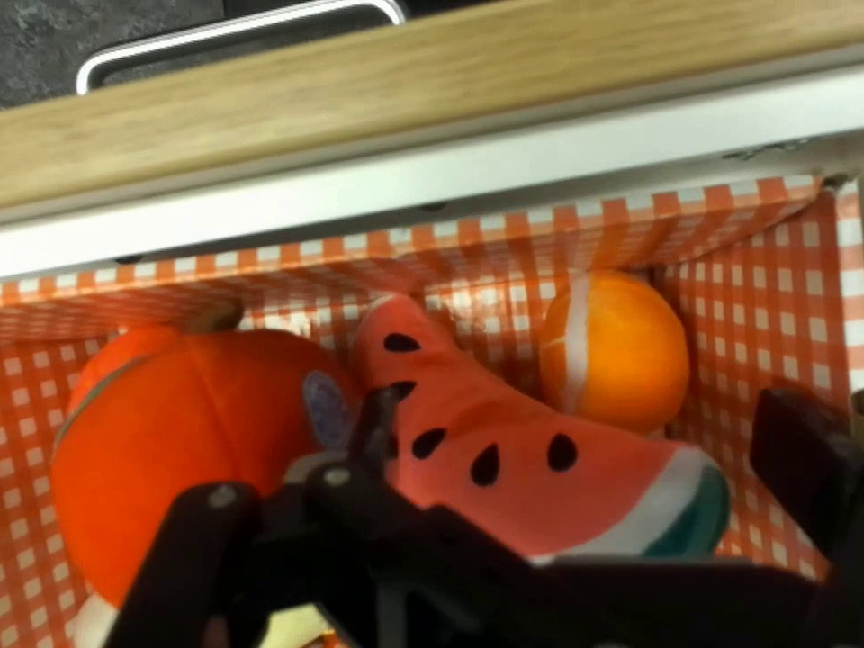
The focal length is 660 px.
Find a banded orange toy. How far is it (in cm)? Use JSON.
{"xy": [627, 350], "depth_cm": 20.0}
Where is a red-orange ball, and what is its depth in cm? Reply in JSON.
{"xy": [183, 423], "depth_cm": 15.0}
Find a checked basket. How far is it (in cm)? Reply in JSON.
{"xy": [767, 306], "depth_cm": 17.2}
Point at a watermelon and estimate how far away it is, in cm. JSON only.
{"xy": [525, 469], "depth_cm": 16.0}
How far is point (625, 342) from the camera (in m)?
0.200
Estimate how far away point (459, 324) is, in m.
0.243
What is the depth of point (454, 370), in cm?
19.8
